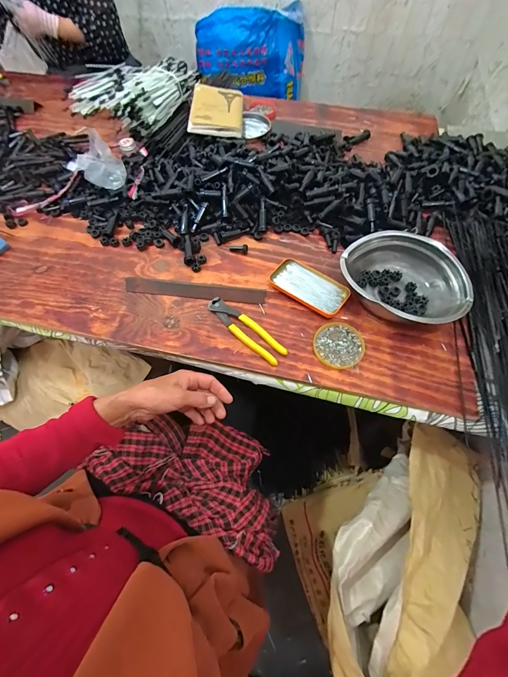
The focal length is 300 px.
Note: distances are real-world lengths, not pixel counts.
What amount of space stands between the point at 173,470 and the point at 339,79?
1.954 metres

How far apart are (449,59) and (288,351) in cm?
178.1

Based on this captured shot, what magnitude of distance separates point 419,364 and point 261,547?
40.8 cm

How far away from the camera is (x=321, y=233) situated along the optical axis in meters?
0.657

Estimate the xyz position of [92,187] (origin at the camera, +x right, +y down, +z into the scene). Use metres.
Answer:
(-0.387, -0.364, 0.712)

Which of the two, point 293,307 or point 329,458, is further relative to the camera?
point 329,458

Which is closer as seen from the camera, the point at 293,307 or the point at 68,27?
the point at 293,307

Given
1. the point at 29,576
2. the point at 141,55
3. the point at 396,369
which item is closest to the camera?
the point at 29,576

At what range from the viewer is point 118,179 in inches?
28.12

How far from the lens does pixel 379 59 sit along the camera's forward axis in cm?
143.8

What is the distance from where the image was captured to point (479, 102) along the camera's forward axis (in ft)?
3.736

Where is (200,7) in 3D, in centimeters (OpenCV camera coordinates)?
(-26.1, -162.0, 143.5)

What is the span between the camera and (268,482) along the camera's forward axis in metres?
1.119

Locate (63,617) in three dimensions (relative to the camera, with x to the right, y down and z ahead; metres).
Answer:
(-0.120, 0.175, 0.192)

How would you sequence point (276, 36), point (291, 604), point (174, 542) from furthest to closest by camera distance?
point (276, 36), point (291, 604), point (174, 542)

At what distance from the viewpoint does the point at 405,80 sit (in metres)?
1.495

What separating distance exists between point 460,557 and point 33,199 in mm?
1196

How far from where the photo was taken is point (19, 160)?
78.1 cm

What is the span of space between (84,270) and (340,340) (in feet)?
1.734

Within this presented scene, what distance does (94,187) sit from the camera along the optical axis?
710 millimetres

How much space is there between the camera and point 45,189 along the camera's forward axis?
0.738 m

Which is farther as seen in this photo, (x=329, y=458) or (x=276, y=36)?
(x=276, y=36)

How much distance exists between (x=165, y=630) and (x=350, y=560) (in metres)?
0.452
